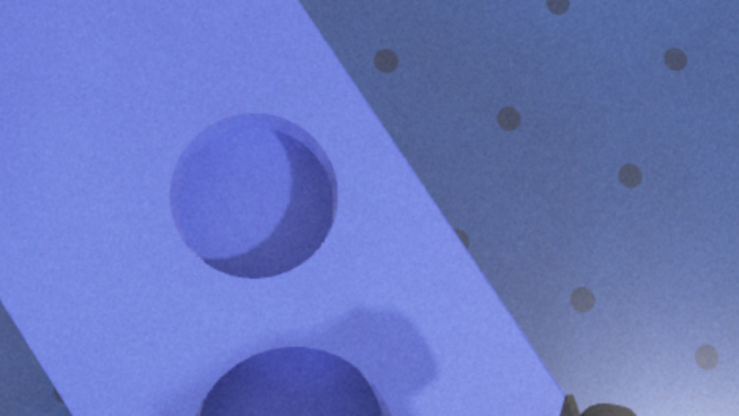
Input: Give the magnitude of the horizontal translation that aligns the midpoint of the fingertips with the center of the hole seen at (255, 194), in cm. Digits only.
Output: 3.8
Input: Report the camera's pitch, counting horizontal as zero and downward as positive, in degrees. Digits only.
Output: 79
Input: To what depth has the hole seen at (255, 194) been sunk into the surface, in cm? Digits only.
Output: 1.1
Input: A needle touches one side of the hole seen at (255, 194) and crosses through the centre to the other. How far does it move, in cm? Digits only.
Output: 3.1
